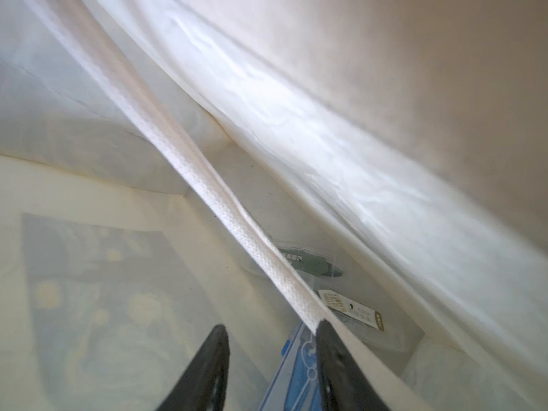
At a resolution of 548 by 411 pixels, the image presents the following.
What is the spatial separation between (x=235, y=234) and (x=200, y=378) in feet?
0.149

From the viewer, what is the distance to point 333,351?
76 mm

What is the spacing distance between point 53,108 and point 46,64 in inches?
1.16

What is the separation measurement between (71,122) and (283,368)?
0.250 meters

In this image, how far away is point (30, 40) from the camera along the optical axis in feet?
0.409

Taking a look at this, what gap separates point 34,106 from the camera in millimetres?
147

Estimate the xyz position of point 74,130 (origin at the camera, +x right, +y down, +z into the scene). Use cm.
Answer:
(-15.6, -5.5, 17.6)

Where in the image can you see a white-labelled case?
[355, 310]

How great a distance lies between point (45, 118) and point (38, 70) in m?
0.033

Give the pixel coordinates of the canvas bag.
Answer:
[49, 177]

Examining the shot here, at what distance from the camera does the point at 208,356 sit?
0.075m

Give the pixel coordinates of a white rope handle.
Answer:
(227, 213)

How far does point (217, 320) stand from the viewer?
0.222 meters

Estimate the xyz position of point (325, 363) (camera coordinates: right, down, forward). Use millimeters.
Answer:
(17, 49, 77)

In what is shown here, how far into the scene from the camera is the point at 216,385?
0.264ft

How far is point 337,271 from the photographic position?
285 mm

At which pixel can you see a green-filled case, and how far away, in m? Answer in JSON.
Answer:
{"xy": [310, 263], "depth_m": 0.292}

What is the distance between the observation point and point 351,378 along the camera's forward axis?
65mm
